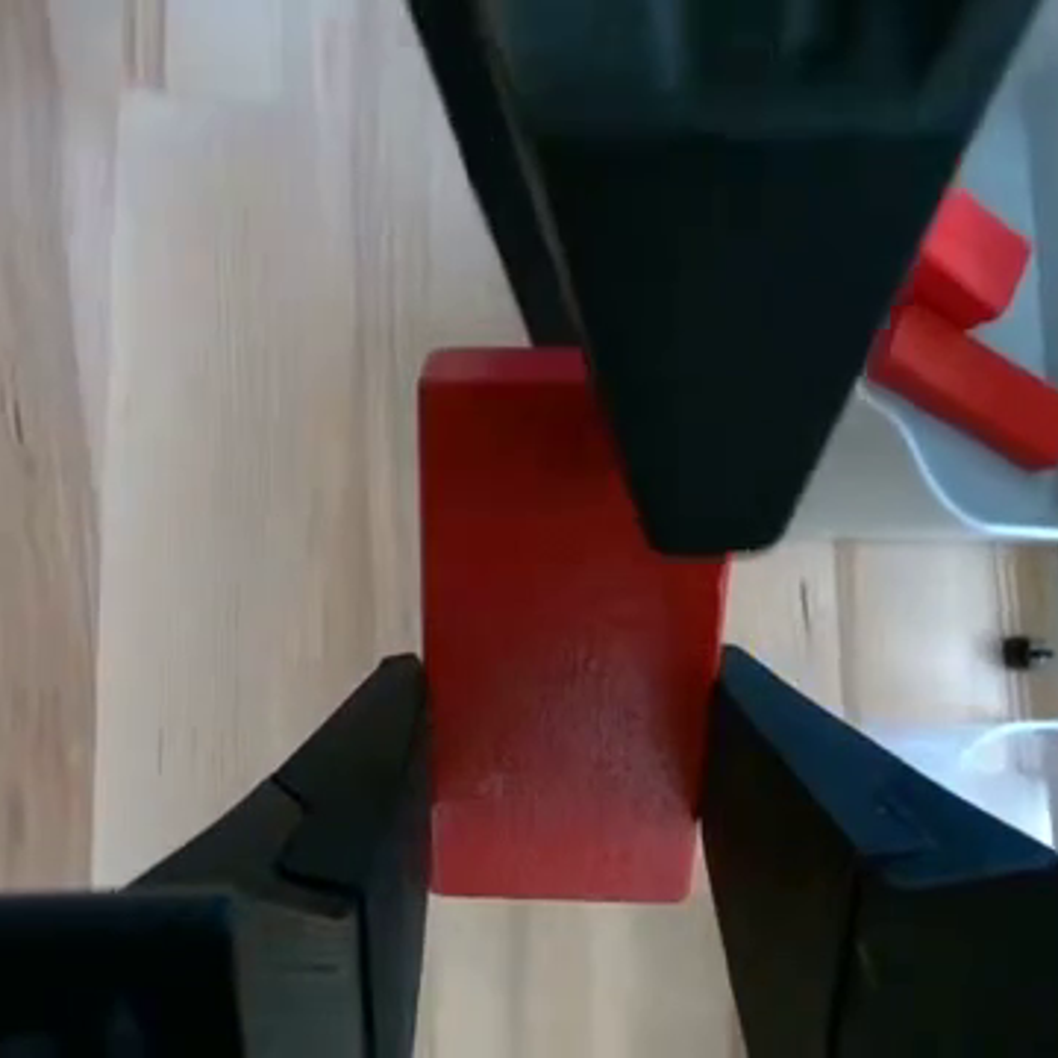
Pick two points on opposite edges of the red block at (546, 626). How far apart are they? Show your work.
Actual span ≈ 2.9 cm
Opposite edges: (425, 629), (722, 622)
Span in the image = √((722 - 425)² + (629 - 622)²) = 297 px
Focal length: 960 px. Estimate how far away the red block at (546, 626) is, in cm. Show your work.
Depth = focal length · actual span / span in the image = 960 · 2.9 / 297 = 9.4 cm
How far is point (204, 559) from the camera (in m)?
0.252
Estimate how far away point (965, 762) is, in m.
0.315
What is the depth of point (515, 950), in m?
0.265
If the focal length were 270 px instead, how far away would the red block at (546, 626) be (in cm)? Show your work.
Depth = focal length · actual span / span in the image = 270 · 2.9 / 297 = 2.6 cm
